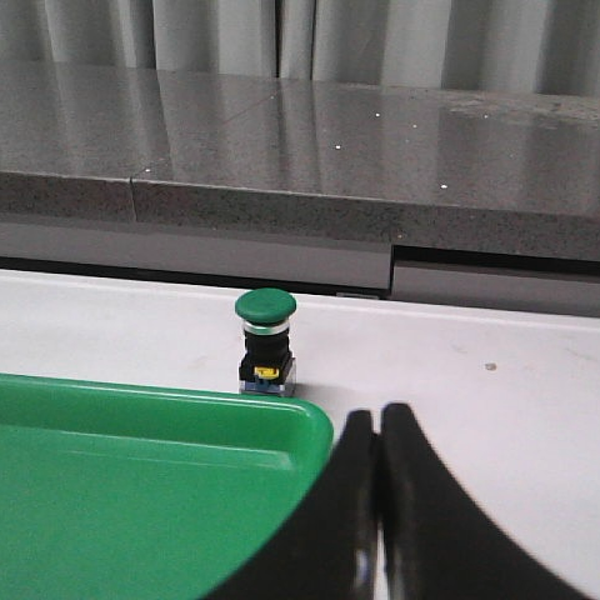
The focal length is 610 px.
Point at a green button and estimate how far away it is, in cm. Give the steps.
Location: (268, 305)
Endpoints: (235, 306), (295, 306)
Span in the image = 295 − 235 = 60 px
Physical span ≈ 3.7 cm
Depth = focal length × physical span / span in the image = 610 × 3.7 / 60 = 37.6 cm
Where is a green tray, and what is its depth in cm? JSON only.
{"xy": [120, 490], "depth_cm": 33.9}
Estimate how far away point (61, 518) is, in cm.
32.0
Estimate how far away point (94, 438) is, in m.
0.376
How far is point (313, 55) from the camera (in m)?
1.029
